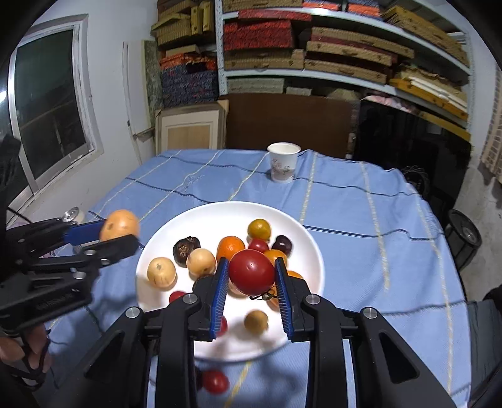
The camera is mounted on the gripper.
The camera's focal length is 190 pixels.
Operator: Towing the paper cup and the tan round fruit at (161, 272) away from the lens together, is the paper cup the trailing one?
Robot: no
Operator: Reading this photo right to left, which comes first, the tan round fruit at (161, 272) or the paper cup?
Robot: the paper cup
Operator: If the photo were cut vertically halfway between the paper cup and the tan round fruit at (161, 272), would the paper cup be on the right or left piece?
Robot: right
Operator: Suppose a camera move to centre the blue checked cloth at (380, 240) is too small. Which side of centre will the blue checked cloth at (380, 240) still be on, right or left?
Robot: right
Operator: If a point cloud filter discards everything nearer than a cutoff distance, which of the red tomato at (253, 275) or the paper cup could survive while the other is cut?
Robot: the paper cup
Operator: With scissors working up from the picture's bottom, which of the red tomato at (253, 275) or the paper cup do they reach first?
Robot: the red tomato
